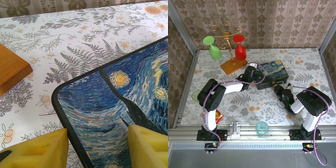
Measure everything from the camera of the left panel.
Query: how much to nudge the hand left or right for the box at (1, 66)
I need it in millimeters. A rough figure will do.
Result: Left: 146 mm.
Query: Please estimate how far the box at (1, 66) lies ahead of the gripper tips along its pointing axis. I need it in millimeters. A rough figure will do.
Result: 127 mm.
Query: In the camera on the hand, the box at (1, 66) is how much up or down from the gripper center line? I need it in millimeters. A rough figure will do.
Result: Up: 6 mm.
